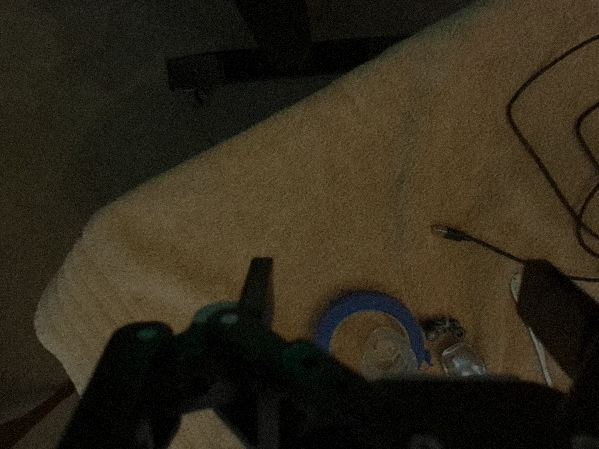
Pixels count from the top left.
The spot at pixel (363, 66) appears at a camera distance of 45.4 cm.
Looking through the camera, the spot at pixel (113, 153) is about 124.0 cm away.
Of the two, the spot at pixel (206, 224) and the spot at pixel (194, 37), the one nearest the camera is the spot at pixel (206, 224).
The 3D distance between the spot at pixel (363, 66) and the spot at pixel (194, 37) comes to 87.3 cm.
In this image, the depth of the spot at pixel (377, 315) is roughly 46.6 cm.
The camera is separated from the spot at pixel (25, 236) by 128.3 cm.
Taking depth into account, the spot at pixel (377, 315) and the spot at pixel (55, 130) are 112.3 cm apart.
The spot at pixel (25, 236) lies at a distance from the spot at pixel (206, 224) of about 104.7 cm.
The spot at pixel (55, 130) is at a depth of 124.3 cm.
